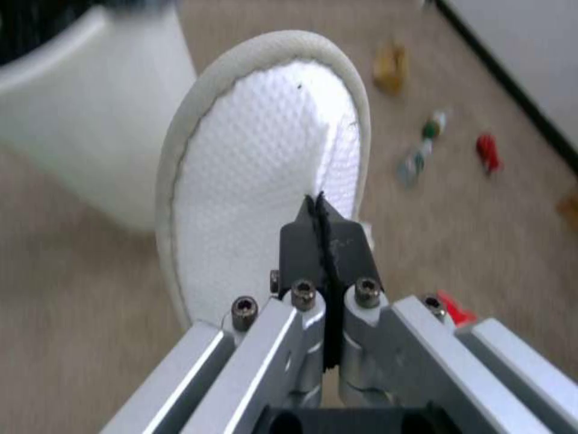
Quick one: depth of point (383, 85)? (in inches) Depth: 39.7 inches.
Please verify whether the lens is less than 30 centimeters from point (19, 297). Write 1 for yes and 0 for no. 0
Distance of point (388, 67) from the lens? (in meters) Close to 0.997 meters.
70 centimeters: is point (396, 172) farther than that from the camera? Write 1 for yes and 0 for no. 1
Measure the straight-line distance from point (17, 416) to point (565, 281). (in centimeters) I'd say 129.3 centimeters.
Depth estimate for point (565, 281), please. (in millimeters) About 879 millimeters.
